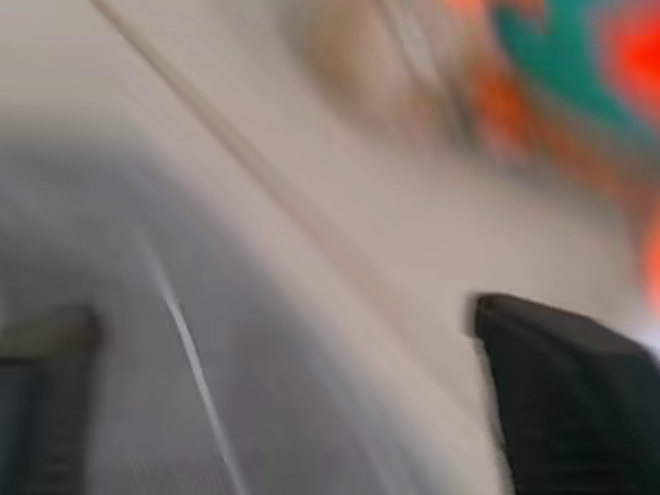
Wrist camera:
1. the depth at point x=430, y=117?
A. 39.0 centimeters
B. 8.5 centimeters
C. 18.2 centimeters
A. 39.0 centimeters
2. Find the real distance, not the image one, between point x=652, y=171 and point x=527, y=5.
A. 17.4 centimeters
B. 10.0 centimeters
B. 10.0 centimeters
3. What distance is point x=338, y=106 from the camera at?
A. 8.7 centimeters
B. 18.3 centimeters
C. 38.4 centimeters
C. 38.4 centimeters
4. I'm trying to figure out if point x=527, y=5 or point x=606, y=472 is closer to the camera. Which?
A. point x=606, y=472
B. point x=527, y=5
A. point x=606, y=472
